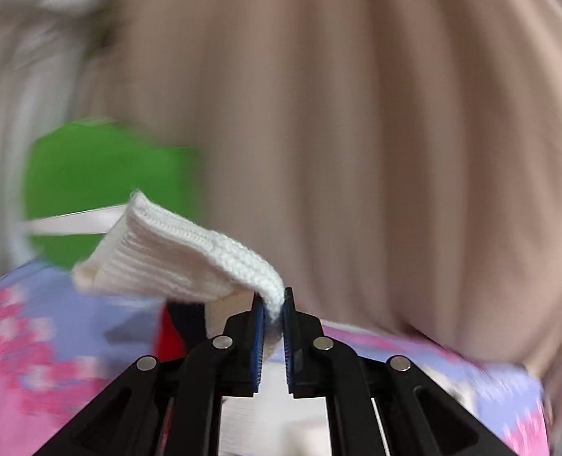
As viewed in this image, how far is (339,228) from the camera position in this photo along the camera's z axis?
0.343 meters

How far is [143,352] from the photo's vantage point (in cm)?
24.0

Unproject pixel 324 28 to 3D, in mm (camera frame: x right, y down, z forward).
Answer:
(54, -238, 225)

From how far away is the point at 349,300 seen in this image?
412 millimetres

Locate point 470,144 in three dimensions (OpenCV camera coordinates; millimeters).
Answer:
(231, -102, 226)

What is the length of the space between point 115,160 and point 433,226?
45.6cm

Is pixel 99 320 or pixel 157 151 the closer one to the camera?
pixel 99 320

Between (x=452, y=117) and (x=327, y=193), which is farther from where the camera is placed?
(x=327, y=193)

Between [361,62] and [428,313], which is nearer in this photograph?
[361,62]

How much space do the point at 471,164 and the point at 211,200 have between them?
358mm

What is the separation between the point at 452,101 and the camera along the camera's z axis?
21.1 centimetres

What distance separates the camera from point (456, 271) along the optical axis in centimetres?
30.5

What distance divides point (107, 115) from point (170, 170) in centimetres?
16.9

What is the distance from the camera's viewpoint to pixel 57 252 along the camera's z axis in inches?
10.58

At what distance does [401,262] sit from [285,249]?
18.0cm

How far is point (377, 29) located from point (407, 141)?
144 mm

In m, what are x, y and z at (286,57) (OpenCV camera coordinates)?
(0.009, -0.210, 0.256)

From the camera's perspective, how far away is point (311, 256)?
378 mm

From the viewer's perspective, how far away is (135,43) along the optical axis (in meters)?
0.263

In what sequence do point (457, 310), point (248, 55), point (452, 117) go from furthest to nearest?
point (457, 310) > point (248, 55) > point (452, 117)

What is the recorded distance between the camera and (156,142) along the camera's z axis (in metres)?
0.344

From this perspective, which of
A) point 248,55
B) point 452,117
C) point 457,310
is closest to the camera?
point 452,117

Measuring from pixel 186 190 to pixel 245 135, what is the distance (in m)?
0.129
